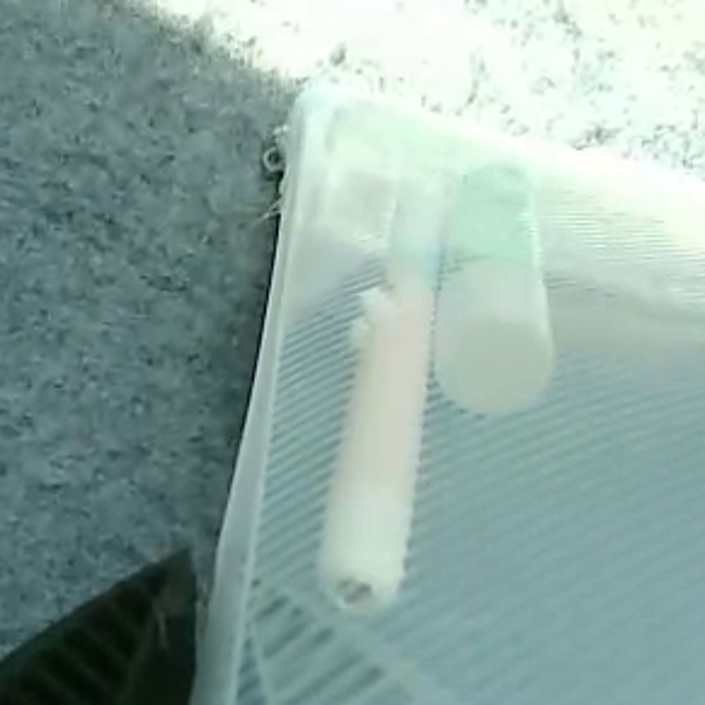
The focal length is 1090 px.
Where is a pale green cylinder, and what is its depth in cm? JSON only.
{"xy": [495, 291], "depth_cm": 18.6}
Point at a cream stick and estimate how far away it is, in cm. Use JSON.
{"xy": [379, 454], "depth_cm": 16.8}
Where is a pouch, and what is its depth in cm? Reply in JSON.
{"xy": [616, 502], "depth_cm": 18.0}
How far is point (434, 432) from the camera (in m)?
0.177
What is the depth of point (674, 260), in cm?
19.6
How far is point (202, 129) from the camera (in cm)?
24.4
